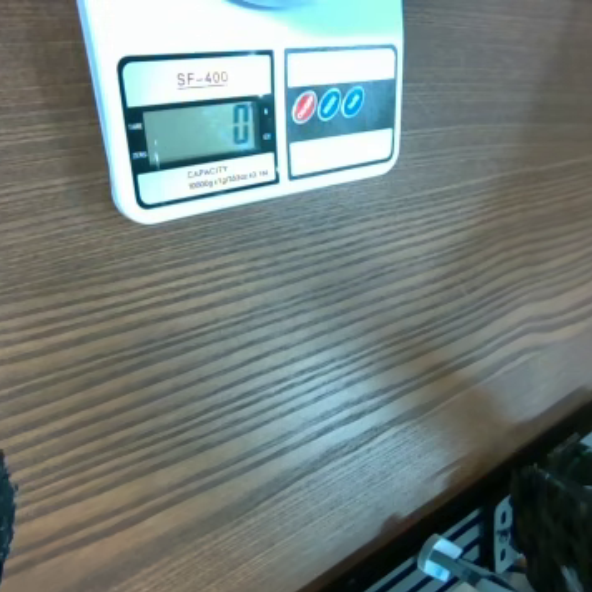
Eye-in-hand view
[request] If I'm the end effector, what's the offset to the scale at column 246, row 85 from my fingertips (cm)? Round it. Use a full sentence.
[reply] For the jaws to reach the scale, they need to travel 1cm to the left, 5cm up and 16cm forward.
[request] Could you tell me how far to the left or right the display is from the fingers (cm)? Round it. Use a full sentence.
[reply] For the fingers to line up with the display, the hand should shift 3cm to the left.
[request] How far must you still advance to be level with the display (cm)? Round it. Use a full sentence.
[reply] The fingertips would draw level with the display after a forward move of 15cm.
